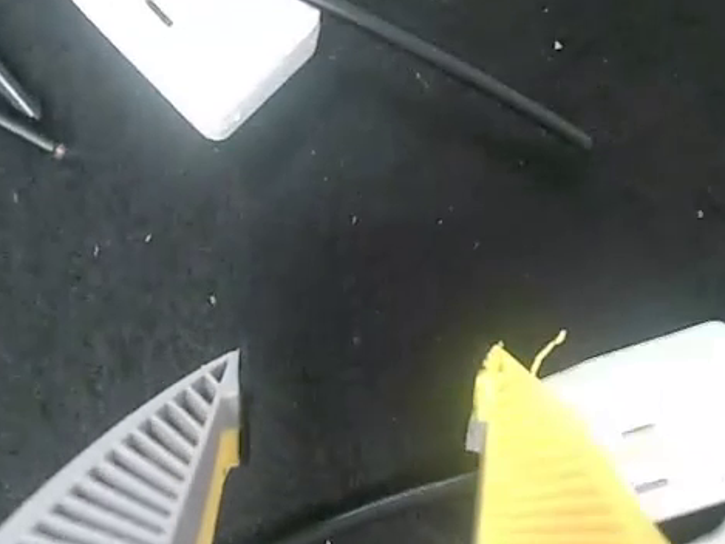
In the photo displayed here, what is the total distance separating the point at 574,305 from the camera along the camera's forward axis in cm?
15.1

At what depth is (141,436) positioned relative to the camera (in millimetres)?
98

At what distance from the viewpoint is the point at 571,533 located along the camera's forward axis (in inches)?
3.38

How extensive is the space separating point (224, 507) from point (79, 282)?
5.4cm

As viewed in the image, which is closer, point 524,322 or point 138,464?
point 138,464

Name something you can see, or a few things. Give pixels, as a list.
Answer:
- black cable (337, 521)

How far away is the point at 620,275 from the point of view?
152 mm

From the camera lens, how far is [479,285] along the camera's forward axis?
0.15 m

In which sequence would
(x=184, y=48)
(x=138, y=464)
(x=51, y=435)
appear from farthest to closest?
(x=51, y=435) → (x=184, y=48) → (x=138, y=464)

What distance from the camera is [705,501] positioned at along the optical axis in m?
0.14

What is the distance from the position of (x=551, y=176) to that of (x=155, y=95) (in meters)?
0.08

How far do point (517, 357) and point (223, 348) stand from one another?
0.201 feet

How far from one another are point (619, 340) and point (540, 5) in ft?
0.23

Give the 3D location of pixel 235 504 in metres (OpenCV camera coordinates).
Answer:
(-0.026, 0.048, 0.143)

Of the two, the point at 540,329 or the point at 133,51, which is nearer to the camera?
the point at 133,51

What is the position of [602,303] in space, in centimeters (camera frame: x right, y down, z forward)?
(5.0, 0.7, 15.2)

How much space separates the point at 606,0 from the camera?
0.483 feet

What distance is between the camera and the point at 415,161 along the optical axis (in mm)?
143
